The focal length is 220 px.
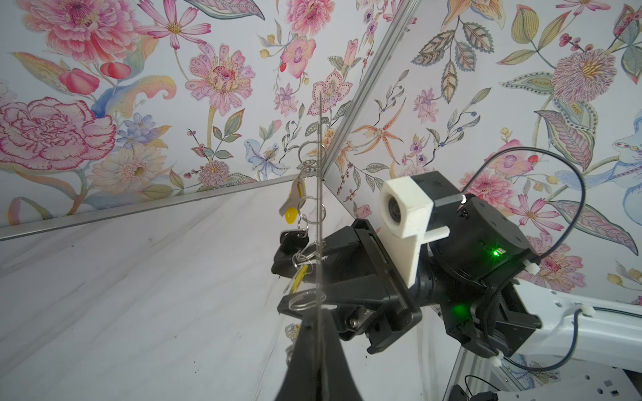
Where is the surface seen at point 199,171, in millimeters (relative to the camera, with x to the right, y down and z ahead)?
(-326, -62, 625)

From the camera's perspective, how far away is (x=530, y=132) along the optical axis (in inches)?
21.65

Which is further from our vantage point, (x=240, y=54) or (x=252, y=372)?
(x=240, y=54)

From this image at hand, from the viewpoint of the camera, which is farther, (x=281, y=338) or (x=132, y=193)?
(x=132, y=193)

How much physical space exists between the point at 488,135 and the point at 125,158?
0.884 metres

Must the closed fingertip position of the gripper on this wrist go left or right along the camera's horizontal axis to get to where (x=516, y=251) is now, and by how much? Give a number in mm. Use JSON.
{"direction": "right", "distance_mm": 172}

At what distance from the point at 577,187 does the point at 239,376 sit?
80.2 centimetres

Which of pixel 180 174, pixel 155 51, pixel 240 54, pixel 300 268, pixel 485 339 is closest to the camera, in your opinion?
pixel 300 268

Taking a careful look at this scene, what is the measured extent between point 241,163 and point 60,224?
40.6 centimetres

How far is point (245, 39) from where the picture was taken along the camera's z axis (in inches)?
18.92

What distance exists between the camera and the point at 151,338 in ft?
1.245

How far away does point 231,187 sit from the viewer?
0.708 m

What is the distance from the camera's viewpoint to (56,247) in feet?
1.340

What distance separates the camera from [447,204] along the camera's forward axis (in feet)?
0.492

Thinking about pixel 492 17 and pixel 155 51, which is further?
pixel 492 17

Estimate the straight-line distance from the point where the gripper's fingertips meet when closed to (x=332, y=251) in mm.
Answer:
103

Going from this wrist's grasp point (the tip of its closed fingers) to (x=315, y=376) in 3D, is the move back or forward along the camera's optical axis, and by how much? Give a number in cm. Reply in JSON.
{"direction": "back", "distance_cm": 3.0}

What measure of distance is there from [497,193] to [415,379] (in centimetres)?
49.2

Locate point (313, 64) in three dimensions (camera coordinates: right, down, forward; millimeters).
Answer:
(-12, -341, 628)

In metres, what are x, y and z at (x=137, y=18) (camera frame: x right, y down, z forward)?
(-0.285, -0.261, 0.356)

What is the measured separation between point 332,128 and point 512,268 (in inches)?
29.34

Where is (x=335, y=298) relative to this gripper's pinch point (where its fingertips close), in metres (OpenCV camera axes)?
(0.014, 0.023, 0.077)

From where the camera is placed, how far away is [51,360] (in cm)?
31.9

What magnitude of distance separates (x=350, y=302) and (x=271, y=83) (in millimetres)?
564

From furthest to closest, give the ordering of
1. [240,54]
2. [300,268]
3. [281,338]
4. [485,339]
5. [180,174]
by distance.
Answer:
[180,174] → [240,54] → [281,338] → [485,339] → [300,268]

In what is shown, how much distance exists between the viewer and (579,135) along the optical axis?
1.634 feet

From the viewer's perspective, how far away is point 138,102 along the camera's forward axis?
1.418 feet
